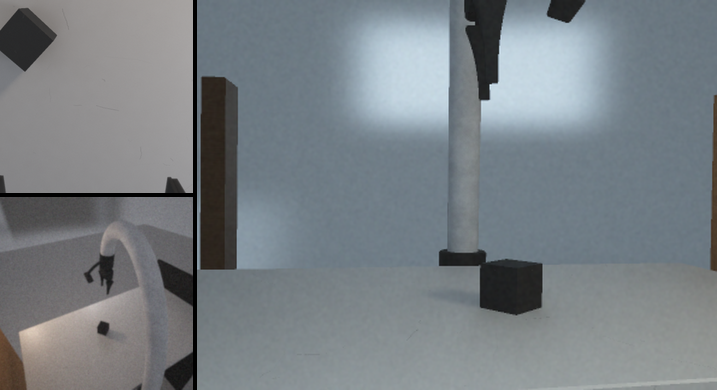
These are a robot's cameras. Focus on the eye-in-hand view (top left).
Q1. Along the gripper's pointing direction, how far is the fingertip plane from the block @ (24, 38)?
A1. Approx. 18.6 cm.

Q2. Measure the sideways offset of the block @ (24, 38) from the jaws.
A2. My estimate is 7.2 cm left.

